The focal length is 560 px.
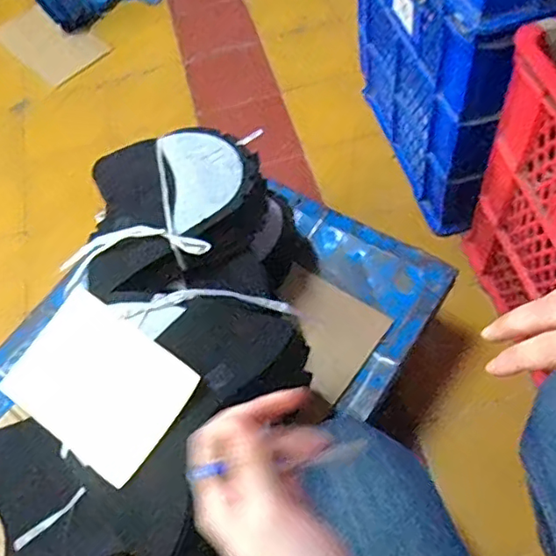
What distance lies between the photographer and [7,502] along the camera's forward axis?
69.9 cm

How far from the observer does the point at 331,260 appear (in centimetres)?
81.5

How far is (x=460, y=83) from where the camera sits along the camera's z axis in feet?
2.486

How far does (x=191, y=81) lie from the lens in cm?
129.5

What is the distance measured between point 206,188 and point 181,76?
776 mm

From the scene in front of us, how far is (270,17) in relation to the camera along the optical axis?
135.4 centimetres

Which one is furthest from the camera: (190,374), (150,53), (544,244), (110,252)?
(150,53)

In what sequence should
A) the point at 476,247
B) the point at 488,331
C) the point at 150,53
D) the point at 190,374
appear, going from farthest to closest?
the point at 150,53
the point at 476,247
the point at 190,374
the point at 488,331

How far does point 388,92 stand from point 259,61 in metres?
0.389

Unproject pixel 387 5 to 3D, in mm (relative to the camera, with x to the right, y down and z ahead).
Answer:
(181, -450, 934)

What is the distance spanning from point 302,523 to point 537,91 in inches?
22.14

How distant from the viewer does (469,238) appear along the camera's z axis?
96.6 cm

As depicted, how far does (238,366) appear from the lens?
533mm

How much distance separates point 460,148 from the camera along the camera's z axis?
0.837 m

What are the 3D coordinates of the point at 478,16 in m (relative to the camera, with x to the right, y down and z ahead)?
(0.232, -0.303, 0.654)

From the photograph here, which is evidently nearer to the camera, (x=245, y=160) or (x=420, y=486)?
(x=420, y=486)

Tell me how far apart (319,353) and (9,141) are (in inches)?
35.87

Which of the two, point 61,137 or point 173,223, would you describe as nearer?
point 173,223

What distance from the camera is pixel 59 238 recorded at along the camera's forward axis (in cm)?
109.2

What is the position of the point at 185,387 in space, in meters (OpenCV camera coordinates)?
(-0.082, 0.097, 0.500)

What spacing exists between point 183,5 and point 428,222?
0.890 meters

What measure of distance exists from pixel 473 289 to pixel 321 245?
30.3 cm
